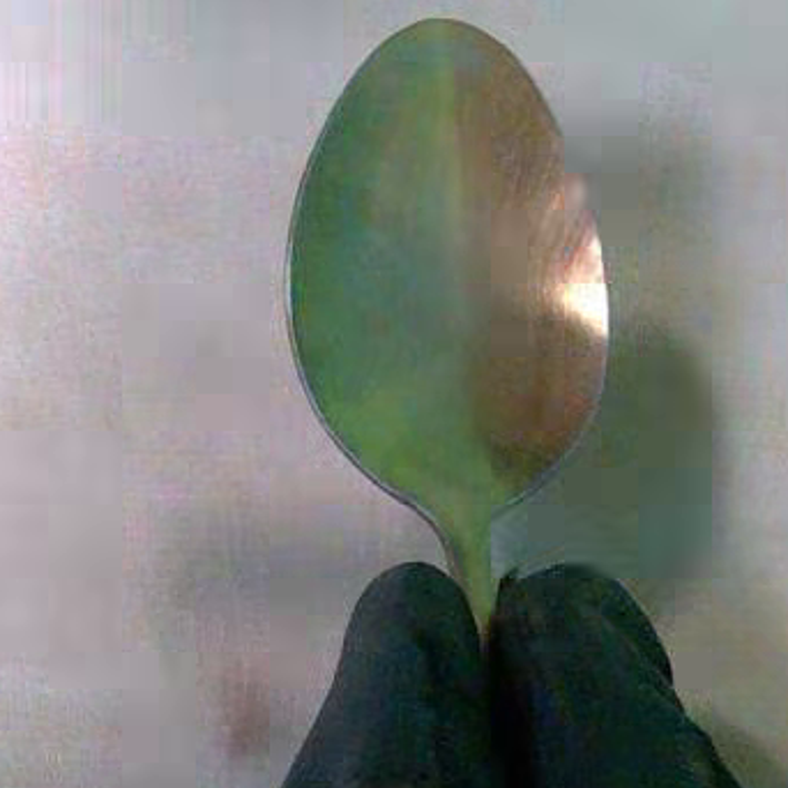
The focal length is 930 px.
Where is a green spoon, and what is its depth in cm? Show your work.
Position in the image: (445, 252)
Endpoints: (291, 326), (607, 326)
Span in pixels = 607 - 291 = 316 px
Physical span ≈ 4.0 cm
Depth = focal length · physical span / span in pixels = 930 · 4.0 / 316 = 11.8 cm
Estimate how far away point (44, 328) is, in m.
0.139
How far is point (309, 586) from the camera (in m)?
0.121
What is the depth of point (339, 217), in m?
0.112
